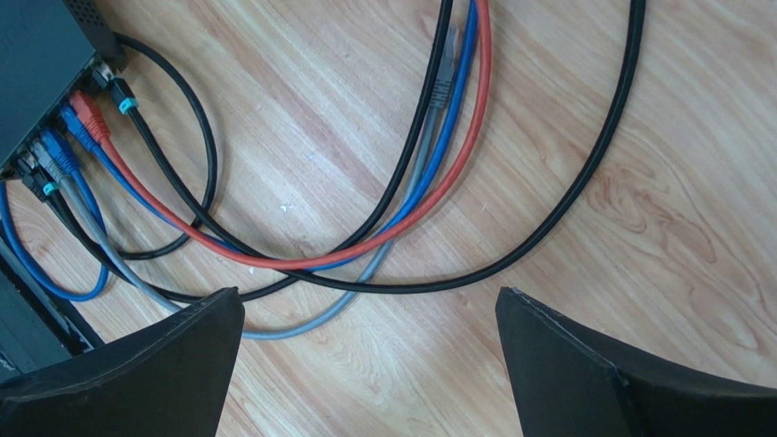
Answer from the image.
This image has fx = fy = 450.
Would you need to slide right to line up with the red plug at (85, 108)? No
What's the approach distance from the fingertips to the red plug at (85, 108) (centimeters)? 18.1 centimeters
